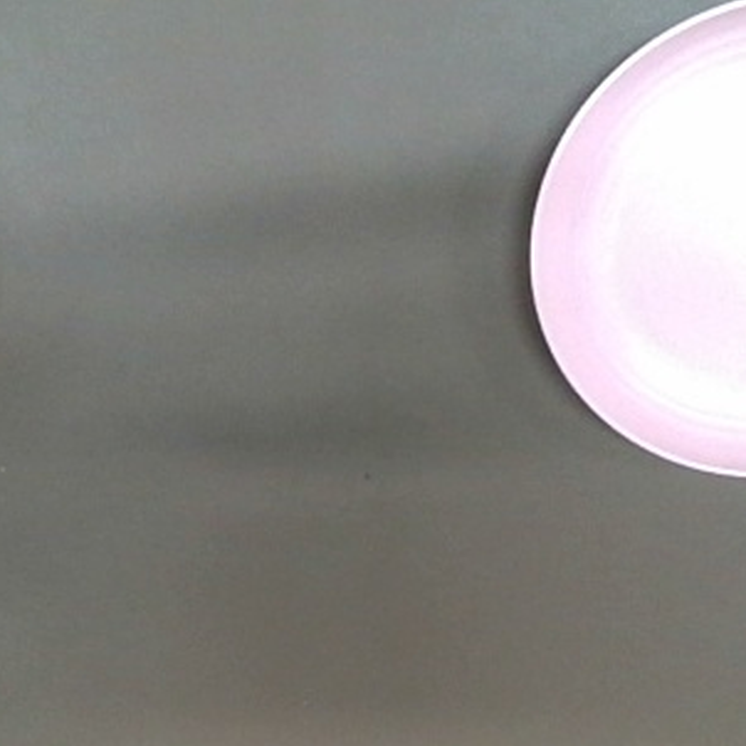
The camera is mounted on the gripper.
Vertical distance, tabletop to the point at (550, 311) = 0.7in
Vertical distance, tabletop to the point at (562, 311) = 0.6in
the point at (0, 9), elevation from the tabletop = 0.0in
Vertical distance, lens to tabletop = 17.4in
